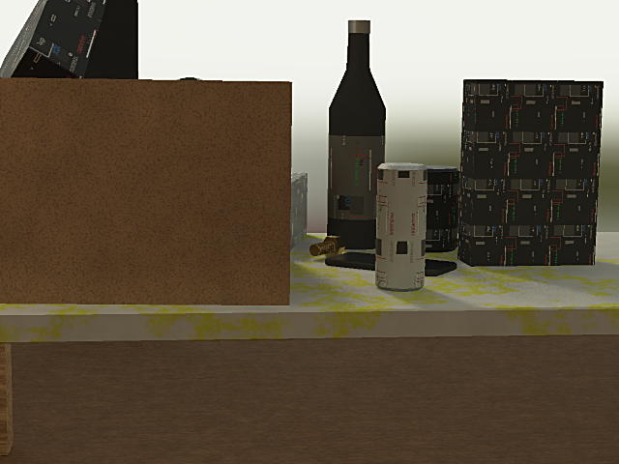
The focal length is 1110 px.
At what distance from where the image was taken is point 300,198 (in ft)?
5.02

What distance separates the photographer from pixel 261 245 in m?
1.09

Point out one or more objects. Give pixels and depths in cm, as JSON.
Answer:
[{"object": "box", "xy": [529, 172], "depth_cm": 134.1}, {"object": "bottle", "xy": [355, 146], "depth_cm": 145.0}]

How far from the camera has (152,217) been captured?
1.08 m

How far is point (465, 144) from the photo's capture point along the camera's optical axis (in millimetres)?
1362

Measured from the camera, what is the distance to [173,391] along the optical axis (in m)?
3.70

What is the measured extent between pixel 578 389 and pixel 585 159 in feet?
8.50

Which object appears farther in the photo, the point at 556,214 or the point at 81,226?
the point at 556,214

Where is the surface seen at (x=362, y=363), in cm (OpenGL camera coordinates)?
(19.4, -48.7, -409.2)

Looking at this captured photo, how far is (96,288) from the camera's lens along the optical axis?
1.09 meters

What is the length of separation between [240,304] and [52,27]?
0.33 metres

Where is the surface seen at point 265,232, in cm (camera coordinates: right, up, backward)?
(-4.3, 0.0, -108.7)

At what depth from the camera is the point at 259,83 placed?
1068 mm

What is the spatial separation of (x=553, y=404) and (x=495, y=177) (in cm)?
242.4

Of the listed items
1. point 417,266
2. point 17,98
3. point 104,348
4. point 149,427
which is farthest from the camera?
point 104,348

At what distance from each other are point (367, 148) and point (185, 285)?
44.2 centimetres

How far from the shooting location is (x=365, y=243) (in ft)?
4.82

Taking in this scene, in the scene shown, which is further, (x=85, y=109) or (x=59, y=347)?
(x=59, y=347)
